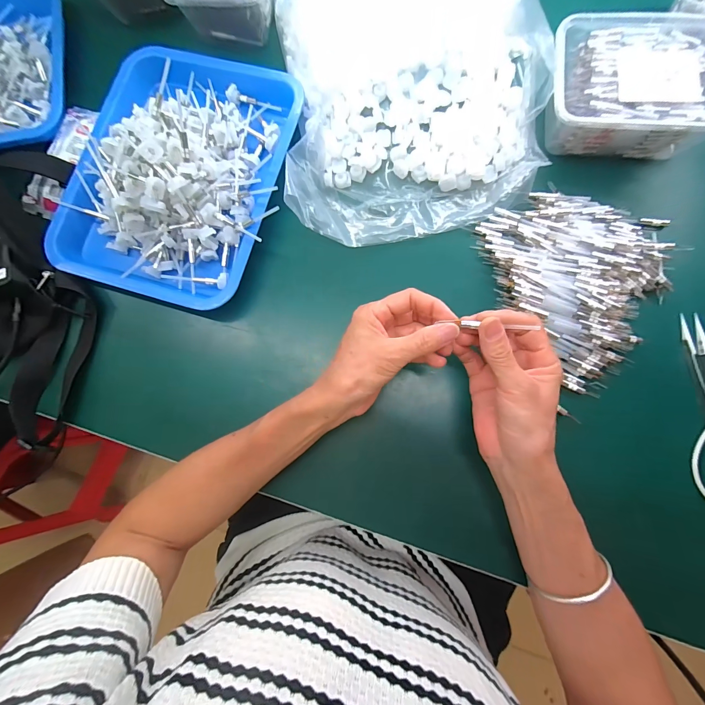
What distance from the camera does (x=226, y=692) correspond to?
0.186 metres

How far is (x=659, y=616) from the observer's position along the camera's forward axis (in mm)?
285

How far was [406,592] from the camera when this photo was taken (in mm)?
300

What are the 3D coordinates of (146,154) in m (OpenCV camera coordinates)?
(-0.189, -0.182, 0.306)

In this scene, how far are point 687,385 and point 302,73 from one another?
20.56 inches

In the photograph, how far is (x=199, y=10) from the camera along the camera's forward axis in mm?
391

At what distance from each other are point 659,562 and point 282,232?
1.541ft

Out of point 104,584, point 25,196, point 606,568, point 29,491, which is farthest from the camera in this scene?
point 29,491

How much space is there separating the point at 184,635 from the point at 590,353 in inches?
16.23

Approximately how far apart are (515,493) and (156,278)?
407mm

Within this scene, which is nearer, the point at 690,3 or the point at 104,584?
the point at 104,584

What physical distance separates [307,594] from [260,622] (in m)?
0.039

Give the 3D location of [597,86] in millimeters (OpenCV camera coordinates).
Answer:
(234, -254, 319)

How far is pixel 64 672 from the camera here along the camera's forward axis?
179 mm

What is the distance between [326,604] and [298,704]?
2.48 inches

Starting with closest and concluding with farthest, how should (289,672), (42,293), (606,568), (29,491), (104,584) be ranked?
(289,672) → (104,584) → (606,568) → (42,293) → (29,491)

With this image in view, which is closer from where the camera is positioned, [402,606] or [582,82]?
[402,606]

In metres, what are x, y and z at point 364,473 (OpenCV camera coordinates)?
(0.012, 0.121, 0.336)

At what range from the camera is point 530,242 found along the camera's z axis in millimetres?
341

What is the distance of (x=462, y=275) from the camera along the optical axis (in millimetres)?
358

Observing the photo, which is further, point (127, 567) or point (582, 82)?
point (582, 82)

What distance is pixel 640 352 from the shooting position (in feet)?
1.068

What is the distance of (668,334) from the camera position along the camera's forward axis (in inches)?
13.10
